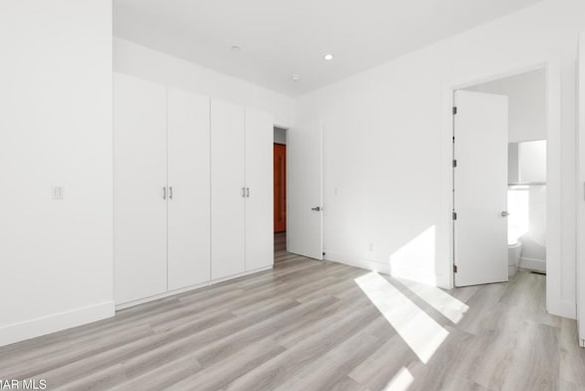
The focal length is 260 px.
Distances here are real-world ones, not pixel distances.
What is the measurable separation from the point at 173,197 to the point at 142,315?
4.03 feet

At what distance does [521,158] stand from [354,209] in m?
2.58

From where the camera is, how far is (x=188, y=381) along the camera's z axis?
1657 mm

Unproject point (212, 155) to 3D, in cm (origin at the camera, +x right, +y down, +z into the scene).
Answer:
(-103, -52, 338)

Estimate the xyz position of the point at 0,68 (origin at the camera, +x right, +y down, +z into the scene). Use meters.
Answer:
(-2.24, -0.98, 2.03)

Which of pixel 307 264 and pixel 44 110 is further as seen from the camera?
pixel 307 264

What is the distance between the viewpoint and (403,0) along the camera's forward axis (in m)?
2.47

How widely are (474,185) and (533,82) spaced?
2.04 m

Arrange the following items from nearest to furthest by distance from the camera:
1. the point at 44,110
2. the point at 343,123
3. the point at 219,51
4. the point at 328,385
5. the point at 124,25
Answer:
the point at 328,385
the point at 44,110
the point at 124,25
the point at 219,51
the point at 343,123

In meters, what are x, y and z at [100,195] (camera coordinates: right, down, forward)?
(-1.80, -0.01, 2.49)

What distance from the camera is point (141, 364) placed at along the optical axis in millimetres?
1828

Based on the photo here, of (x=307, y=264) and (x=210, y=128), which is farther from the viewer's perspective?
(x=307, y=264)

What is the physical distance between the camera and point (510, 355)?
187 centimetres

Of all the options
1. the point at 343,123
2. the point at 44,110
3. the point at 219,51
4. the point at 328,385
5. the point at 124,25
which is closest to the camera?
the point at 328,385

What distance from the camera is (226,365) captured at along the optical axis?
1809 millimetres

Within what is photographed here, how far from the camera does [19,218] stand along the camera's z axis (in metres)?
2.11

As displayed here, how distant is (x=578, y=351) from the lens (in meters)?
1.89

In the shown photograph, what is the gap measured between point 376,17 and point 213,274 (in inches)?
138

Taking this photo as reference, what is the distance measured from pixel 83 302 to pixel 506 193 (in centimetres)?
485

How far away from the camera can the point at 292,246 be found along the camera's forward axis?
5.02 m

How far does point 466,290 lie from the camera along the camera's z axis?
3.09 meters

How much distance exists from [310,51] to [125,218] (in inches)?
116

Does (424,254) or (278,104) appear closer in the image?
(424,254)
